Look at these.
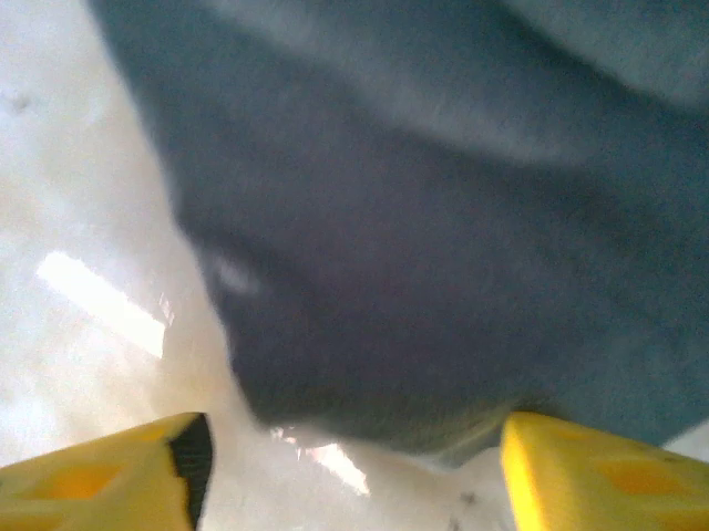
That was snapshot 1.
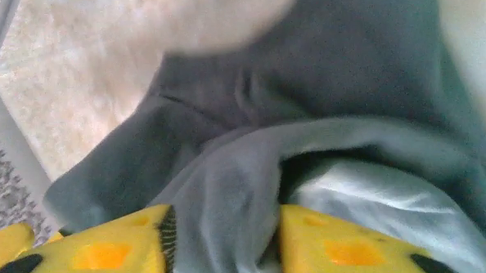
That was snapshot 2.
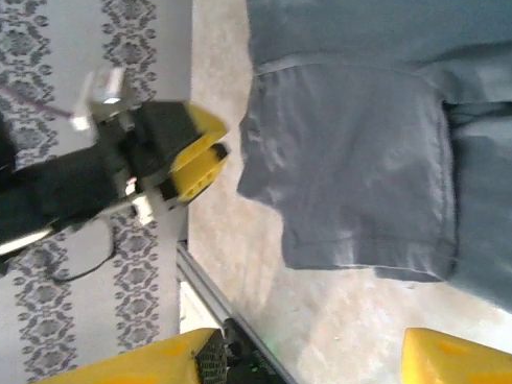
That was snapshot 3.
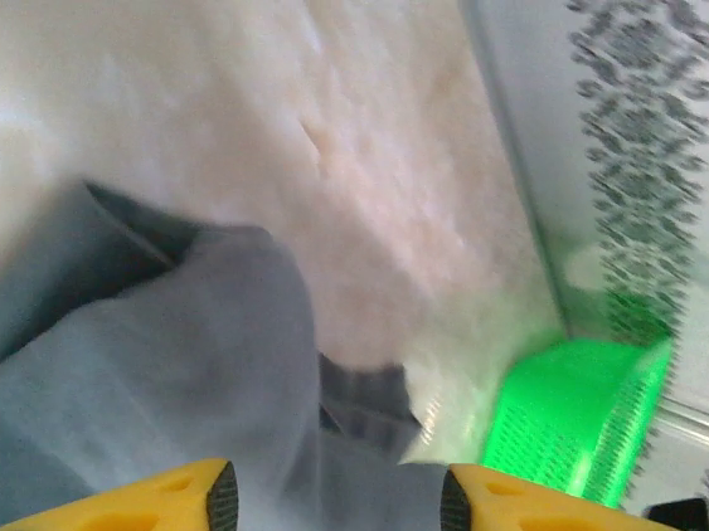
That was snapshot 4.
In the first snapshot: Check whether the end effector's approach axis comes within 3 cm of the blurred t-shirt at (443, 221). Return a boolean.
False
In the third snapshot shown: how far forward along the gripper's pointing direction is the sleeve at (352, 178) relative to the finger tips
Depth-wise, along the approach, the sleeve at (352, 178) lies in front of the fingers by 22.2 cm.
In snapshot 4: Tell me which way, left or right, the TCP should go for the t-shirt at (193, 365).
For alignment with the t-shirt at (193, 365), the direction of travel is left.
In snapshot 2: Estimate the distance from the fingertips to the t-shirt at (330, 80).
Straight-line range from the fingertips to the t-shirt at (330, 80): 11.5 cm.
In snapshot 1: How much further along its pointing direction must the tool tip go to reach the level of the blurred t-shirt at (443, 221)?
The fingertips would draw level with the blurred t-shirt at (443, 221) after a forward move of 2.5 cm.
